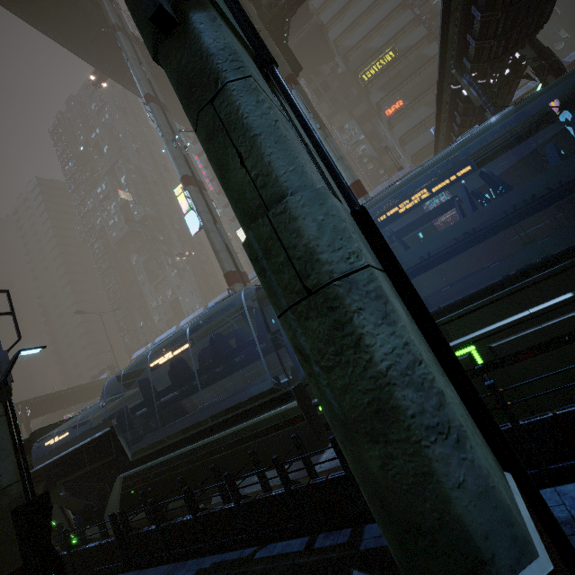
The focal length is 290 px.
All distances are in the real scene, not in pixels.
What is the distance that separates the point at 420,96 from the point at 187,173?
3167 cm

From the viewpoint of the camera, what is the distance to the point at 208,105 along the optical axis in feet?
7.51

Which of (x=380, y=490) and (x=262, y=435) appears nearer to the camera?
(x=380, y=490)

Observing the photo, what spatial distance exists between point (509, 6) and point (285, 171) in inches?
583

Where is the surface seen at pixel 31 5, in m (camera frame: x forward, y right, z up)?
(26.39, -23.46, 25.85)

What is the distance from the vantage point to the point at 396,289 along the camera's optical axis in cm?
254

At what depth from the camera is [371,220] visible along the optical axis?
8.80ft

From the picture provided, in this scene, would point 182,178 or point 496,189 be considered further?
point 182,178

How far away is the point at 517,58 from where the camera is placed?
1333 cm

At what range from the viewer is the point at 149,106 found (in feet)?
80.9

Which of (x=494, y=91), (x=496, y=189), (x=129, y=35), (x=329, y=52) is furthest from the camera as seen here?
(x=329, y=52)

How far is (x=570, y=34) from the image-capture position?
3216 centimetres

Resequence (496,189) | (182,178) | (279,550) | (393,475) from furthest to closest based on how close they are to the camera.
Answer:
1. (182,178)
2. (496,189)
3. (279,550)
4. (393,475)

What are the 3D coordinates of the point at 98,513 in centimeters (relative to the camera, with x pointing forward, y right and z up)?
(860, -566, -676)

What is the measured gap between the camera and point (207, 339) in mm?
38438

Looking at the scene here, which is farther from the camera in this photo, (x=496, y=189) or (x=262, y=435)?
(x=262, y=435)

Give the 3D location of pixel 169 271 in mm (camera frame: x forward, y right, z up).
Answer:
(61188, -25144, 3346)

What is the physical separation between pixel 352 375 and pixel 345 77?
2087 inches

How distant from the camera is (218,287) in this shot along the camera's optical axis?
6588 cm

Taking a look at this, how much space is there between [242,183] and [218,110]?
2.13 ft

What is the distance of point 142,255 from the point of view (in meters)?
65.0

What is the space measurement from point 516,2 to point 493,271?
12.0 m

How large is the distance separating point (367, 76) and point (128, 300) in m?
62.5
